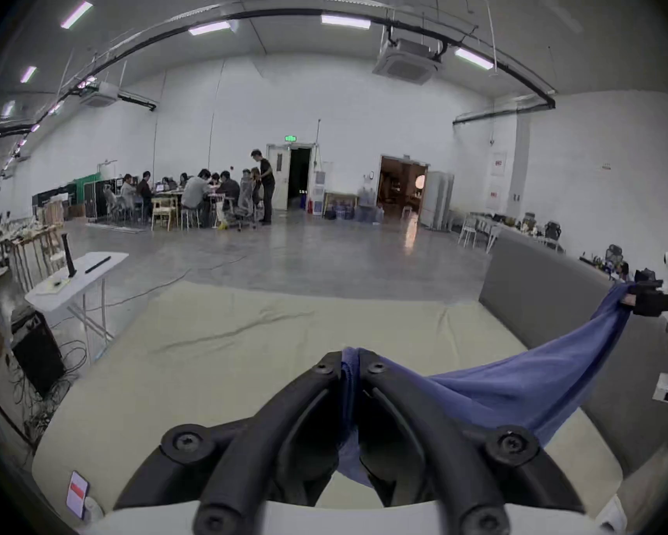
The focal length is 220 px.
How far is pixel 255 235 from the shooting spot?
13.113ft

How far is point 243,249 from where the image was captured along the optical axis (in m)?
3.260

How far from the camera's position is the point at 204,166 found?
5.866 meters

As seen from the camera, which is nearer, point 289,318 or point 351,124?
point 289,318

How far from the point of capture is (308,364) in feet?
2.488

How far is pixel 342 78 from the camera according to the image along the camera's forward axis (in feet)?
16.655

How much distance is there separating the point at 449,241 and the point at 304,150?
4982 mm

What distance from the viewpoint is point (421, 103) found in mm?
5424

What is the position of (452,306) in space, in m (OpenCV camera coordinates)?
(0.710, 0.241, 1.205)

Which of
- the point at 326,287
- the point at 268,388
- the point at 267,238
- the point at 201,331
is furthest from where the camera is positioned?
the point at 267,238

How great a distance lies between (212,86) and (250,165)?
3.219m

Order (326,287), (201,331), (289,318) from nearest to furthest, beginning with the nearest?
1. (201,331)
2. (289,318)
3. (326,287)

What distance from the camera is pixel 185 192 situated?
11.531ft

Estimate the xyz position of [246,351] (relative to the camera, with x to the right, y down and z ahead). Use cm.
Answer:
(-33.8, 32.3, 77.4)

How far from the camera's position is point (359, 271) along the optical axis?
9.530 ft

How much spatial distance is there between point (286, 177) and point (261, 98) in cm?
273.2

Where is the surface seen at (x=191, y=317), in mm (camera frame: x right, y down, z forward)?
(-671, 239, 894)

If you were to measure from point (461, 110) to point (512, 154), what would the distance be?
7.583ft

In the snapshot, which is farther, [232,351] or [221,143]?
[221,143]

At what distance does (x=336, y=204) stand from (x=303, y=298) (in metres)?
5.363

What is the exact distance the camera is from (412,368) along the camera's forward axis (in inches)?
29.75

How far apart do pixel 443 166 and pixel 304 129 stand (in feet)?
15.205

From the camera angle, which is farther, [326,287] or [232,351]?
[326,287]
